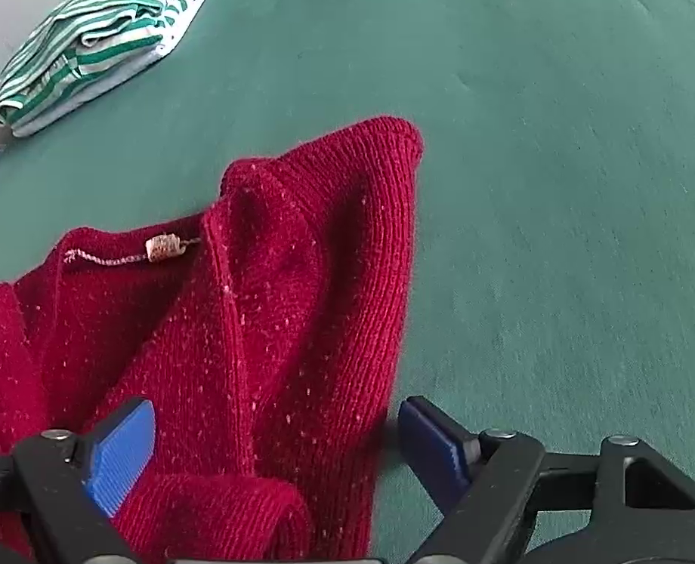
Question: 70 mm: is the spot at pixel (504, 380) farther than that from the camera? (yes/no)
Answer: yes

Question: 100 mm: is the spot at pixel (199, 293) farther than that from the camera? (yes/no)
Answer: yes

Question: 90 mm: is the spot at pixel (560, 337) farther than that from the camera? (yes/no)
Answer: yes

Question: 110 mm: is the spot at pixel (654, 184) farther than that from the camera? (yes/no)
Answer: yes

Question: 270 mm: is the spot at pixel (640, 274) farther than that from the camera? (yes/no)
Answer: no

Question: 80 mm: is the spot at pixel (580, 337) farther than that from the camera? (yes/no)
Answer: yes

